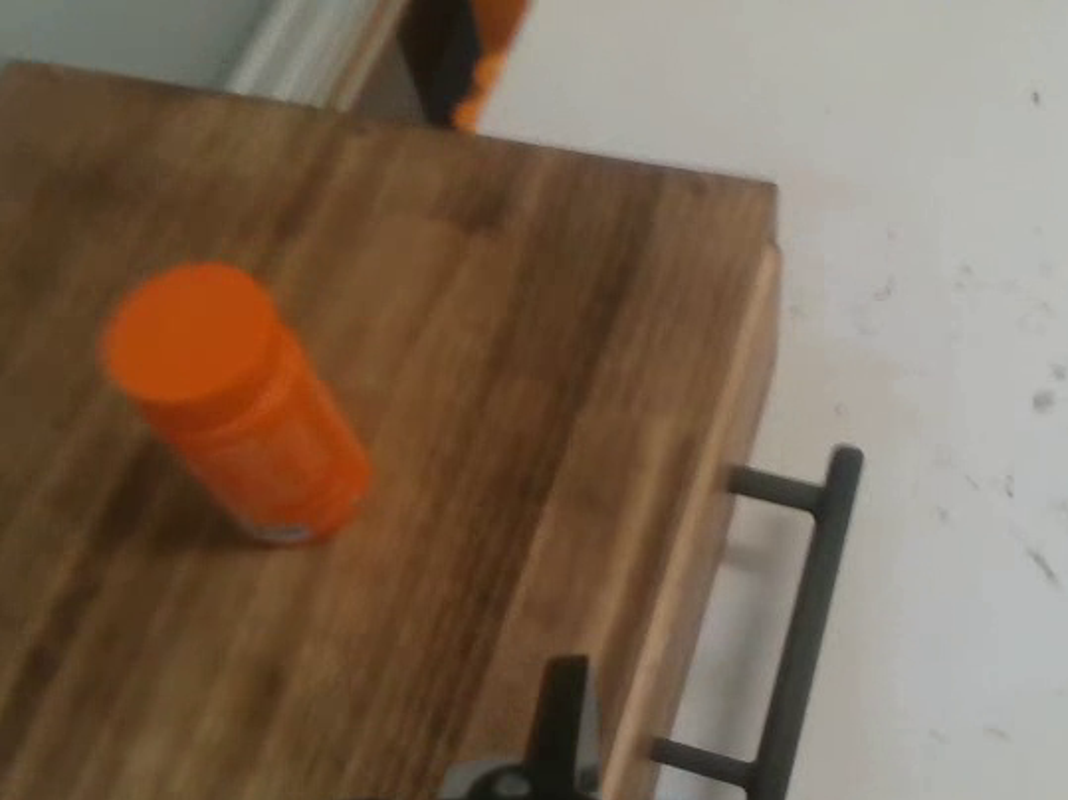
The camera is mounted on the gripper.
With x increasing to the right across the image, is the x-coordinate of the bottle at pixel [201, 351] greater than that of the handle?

no

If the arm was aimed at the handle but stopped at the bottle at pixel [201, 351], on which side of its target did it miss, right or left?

left

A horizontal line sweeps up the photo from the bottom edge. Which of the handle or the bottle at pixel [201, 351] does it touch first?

the handle

